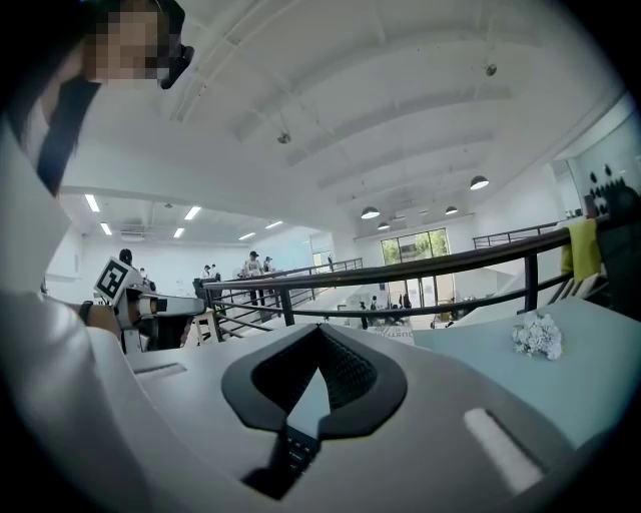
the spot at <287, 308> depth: 98.6 centimeters
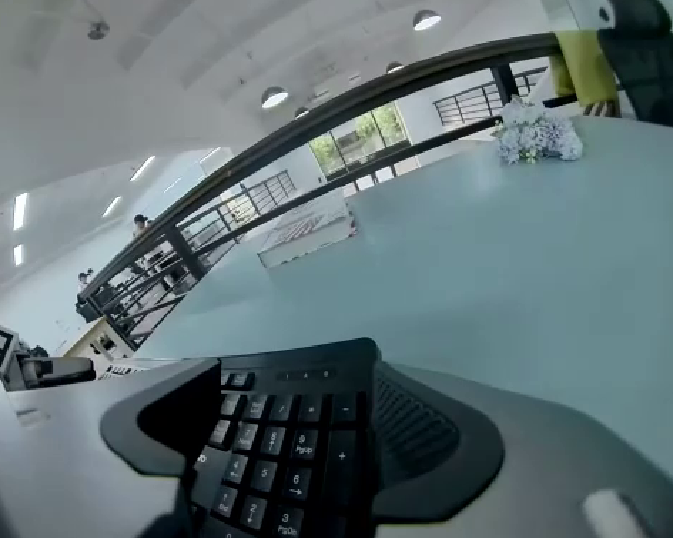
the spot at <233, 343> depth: 23.1 centimeters
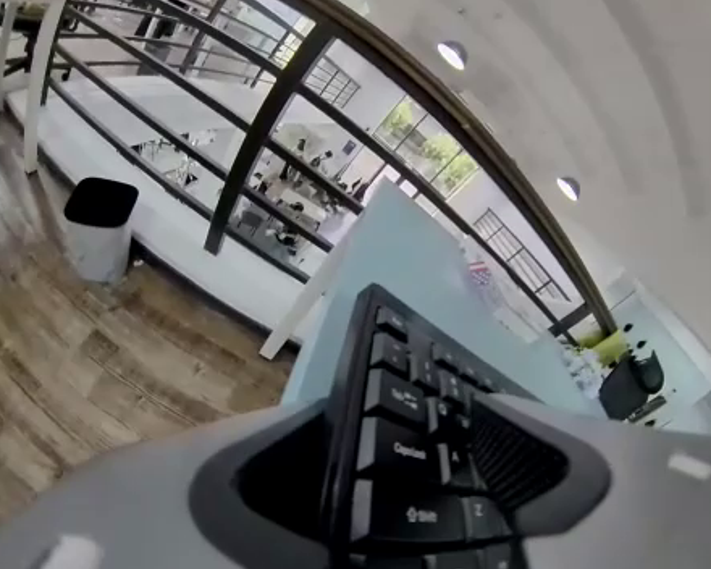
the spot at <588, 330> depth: 93.3 centimeters
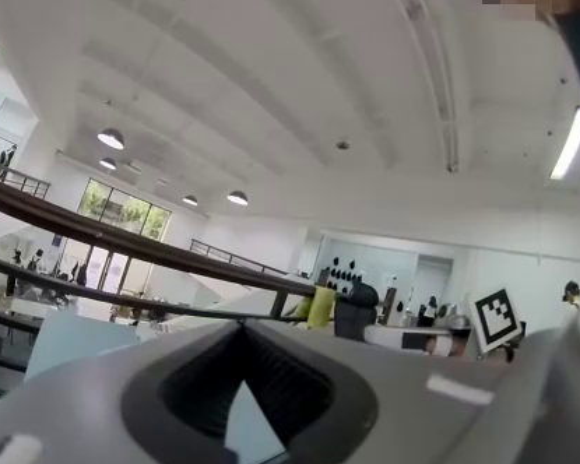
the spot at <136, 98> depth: 274.7 centimeters
